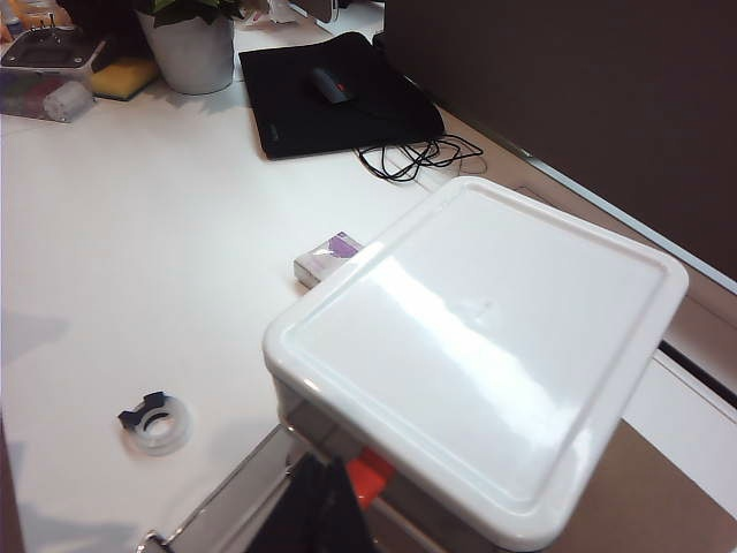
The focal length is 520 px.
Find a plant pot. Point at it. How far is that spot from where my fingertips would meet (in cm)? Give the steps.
Where the fingertips would meet: at (326, 478), depth ≈ 9.6 cm
Plant pot: at (192, 51), depth ≈ 85.6 cm
Forward = object depth − fingertip depth = 85.6 − 9.6 = 76.0 cm
Right of the fingertips ≈ -28.7 cm
Down from the fingertips ≈ -40.0 cm
Straight-line distance = √(forward² + right² + down²) = √(76.0² + (-28.7)² + (-40.0)²) = 90.6 cm
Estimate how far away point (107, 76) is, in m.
0.906
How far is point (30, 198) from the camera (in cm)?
69.8
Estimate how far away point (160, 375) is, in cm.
50.3
